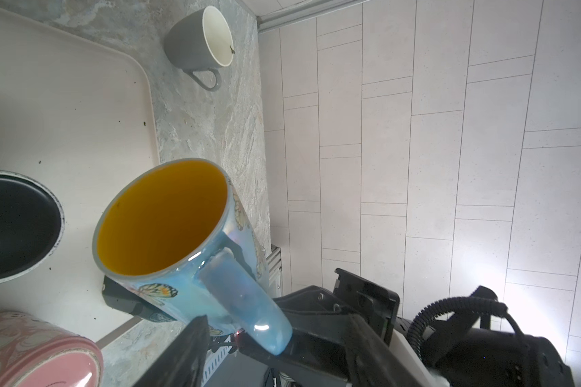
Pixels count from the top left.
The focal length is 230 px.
1. If the gripper shifted slightly left, as seen from its camera, would its distance to the mug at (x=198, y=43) become smaller or larger?
smaller
2. From the wrist camera's view, if the gripper slides left, is it moving away from or toward the mug?
toward
